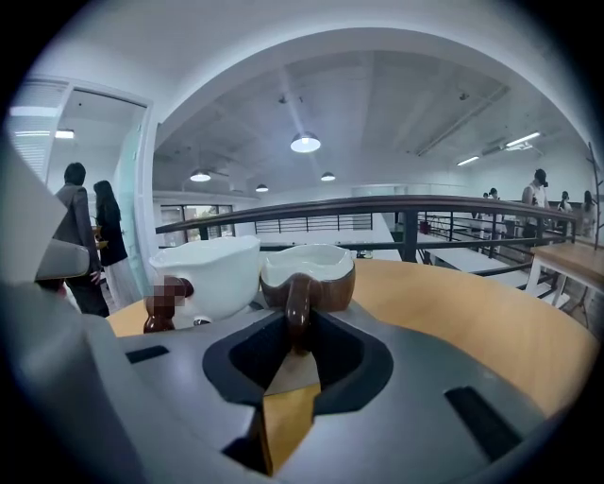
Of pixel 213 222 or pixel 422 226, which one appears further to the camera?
pixel 422 226

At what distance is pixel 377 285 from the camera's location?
310 millimetres

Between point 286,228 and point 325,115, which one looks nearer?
point 325,115

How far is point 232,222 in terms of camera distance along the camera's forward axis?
0.829 meters

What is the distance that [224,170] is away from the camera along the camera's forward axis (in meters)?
3.785

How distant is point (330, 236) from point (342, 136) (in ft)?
12.151

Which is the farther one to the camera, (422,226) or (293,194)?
(293,194)

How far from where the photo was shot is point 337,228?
5749 millimetres

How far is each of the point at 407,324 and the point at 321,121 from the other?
4259 millimetres

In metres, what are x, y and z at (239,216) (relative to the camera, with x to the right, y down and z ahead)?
(-0.370, -0.135, 0.800)

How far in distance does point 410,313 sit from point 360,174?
5835 mm

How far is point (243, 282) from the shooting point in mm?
115

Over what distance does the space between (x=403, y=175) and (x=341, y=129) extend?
3.076 meters

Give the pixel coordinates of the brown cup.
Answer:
(327,285)

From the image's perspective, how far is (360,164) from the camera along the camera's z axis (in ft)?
15.452

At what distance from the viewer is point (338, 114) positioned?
9.148 feet

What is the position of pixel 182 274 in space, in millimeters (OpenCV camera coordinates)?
(-96, 28, 94)

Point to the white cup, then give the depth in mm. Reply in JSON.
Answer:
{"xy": [212, 280], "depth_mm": 95}

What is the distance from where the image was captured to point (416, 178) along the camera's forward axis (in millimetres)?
4440
